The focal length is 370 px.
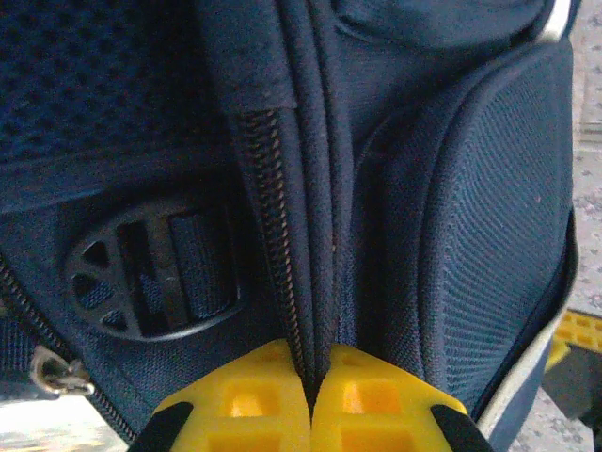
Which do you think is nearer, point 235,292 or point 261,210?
point 261,210

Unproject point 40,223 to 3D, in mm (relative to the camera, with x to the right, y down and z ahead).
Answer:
(-55, -1, 78)

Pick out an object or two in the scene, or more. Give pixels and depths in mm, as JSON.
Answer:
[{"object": "zipper track", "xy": [281, 226], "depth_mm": 70}, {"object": "black strap buckle", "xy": [150, 273], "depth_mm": 89}]

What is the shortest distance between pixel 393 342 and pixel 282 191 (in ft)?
0.191

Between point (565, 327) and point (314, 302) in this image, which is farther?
point (565, 327)

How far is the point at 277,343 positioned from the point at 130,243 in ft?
0.137

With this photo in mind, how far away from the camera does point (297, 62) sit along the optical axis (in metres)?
0.066

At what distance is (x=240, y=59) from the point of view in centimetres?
6.3

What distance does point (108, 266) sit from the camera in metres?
0.083

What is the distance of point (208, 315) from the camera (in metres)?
0.097

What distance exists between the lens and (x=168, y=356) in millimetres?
99

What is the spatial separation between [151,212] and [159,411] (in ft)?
0.137

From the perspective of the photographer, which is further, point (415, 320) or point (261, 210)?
point (415, 320)

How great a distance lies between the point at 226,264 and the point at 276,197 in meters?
0.032

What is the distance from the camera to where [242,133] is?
67mm

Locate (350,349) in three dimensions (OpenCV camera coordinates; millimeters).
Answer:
(12, 28, 84)

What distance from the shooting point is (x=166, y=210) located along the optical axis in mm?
84

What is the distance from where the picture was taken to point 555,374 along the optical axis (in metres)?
0.233
